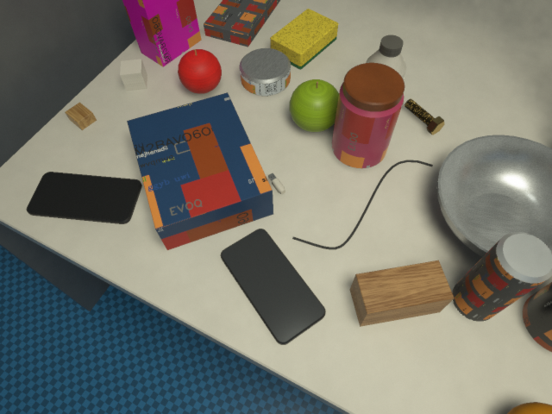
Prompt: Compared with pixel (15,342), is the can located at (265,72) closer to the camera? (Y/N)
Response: Y

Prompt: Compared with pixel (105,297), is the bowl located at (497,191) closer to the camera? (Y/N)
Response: Y

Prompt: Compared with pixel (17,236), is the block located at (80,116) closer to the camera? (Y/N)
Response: Y

